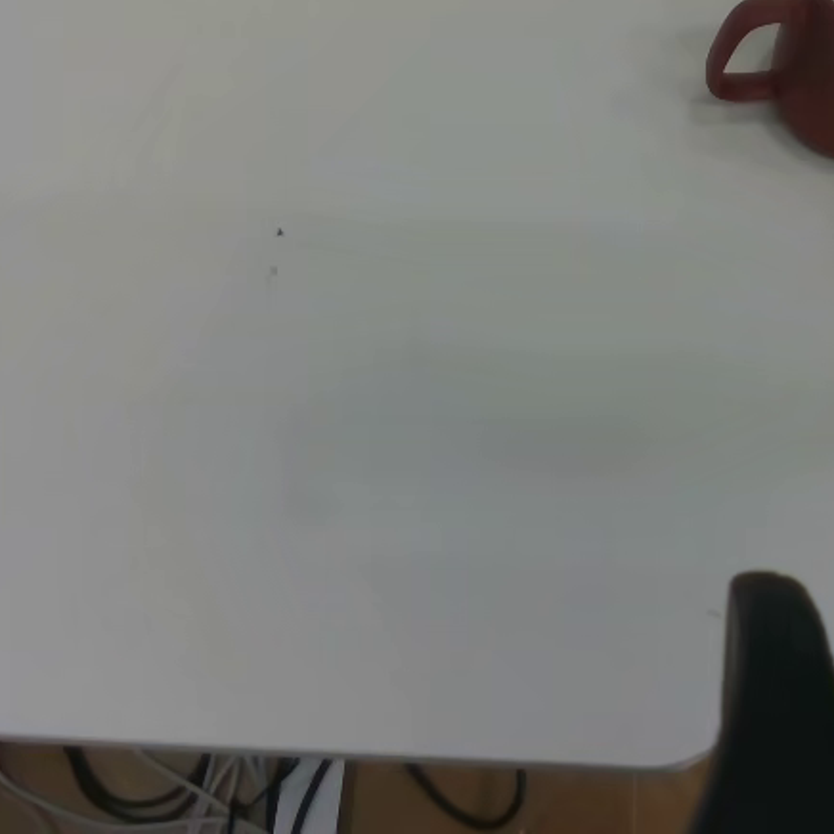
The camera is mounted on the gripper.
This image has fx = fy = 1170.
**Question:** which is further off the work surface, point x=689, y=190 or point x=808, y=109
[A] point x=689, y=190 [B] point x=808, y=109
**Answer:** [B] point x=808, y=109

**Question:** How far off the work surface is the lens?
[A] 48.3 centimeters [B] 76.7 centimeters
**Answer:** [A] 48.3 centimeters

